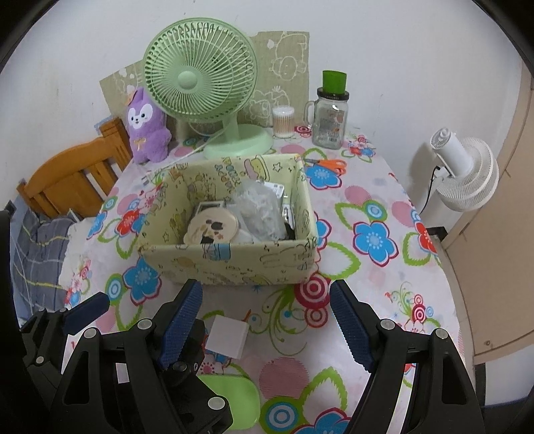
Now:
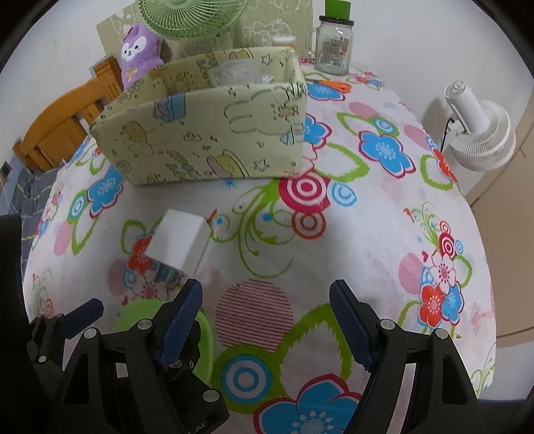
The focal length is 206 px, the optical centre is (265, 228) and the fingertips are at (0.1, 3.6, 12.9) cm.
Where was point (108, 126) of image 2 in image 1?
[158, 254]
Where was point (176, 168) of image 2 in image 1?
[215, 280]
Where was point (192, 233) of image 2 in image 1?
[241, 335]
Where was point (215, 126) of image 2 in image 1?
[252, 264]
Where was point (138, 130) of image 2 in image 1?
[188, 262]
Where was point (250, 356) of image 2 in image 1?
[283, 402]
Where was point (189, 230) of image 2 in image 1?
[238, 333]
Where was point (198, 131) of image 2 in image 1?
[238, 266]
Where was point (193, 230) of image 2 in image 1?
[240, 333]
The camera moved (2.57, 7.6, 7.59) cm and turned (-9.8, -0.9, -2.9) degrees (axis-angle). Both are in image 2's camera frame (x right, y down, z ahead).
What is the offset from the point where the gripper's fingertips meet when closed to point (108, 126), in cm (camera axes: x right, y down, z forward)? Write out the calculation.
Match in image 1: (158, 254)
Lens distortion: too large to triangulate
Estimated depth ≈ 12.1 cm
Right of the camera ≈ -13.5 cm
Down from the camera ≈ -8.8 cm
Offset = (right, down, depth) - fingertips = (-13.5, -8.8, 12.1) - (0.1, 3.6, 12.9) = (-13.6, -12.4, -0.8) cm
Between the fingers? no
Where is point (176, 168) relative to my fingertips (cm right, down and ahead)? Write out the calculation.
Match in image 1: (215, 280)
Lens distortion: too large to triangulate
Estimated depth ≈ 18.0 cm
Right of the camera ≈ -8.7 cm
Down from the camera ≈ -5.8 cm
Offset = (right, down, depth) - fingertips = (-8.7, -5.8, 18.0) - (0.1, 3.6, 12.9) = (-8.8, -9.4, 5.1) cm
Between the fingers? no
